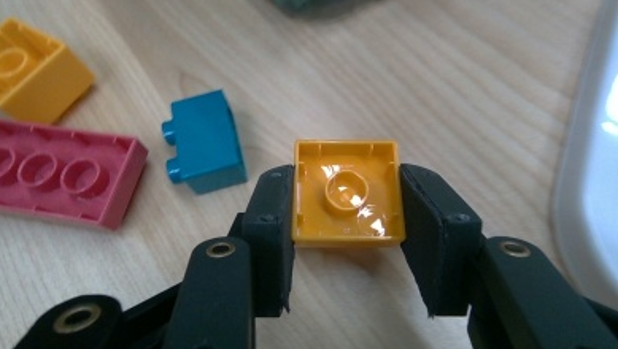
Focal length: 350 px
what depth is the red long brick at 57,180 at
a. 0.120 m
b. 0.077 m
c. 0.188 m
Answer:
a
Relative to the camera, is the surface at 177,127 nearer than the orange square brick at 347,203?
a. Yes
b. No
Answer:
b
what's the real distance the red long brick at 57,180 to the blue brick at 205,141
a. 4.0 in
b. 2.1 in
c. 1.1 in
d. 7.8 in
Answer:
b
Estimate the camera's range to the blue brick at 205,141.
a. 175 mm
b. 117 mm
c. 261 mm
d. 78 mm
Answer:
b
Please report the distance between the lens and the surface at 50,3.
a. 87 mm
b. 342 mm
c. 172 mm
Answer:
c
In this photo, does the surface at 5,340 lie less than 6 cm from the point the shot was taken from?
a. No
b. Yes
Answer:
a
